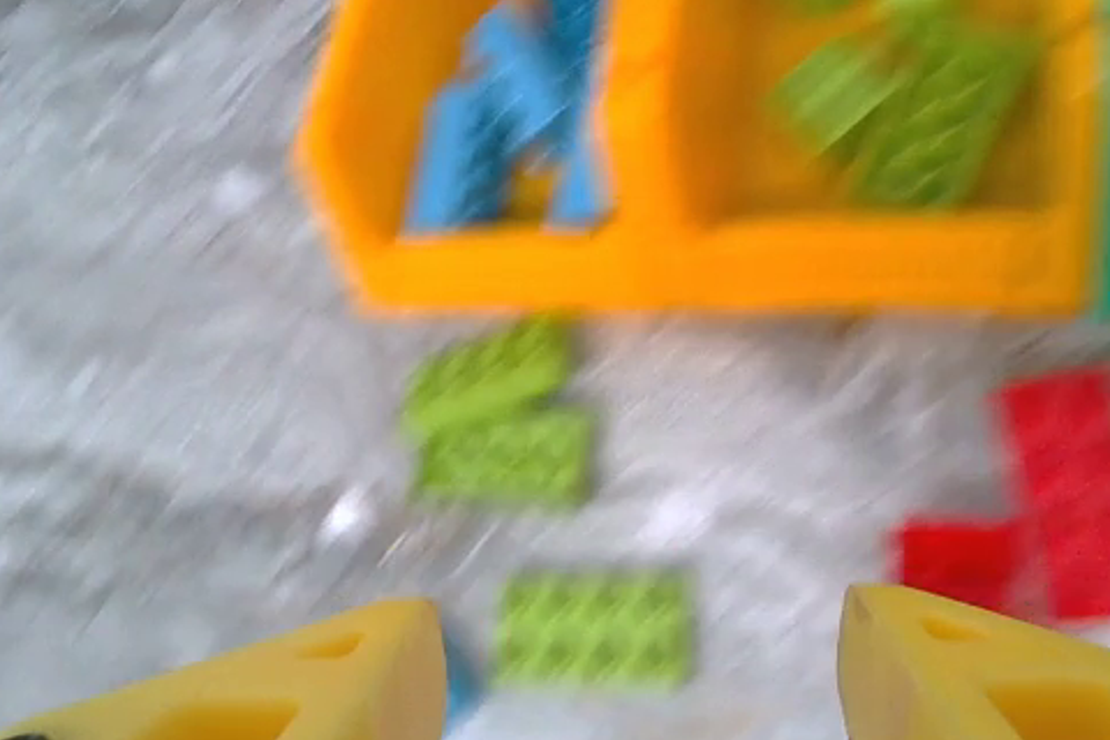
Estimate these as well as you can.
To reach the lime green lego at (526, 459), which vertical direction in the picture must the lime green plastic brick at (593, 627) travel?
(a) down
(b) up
b
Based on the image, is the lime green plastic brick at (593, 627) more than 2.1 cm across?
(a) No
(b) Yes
b
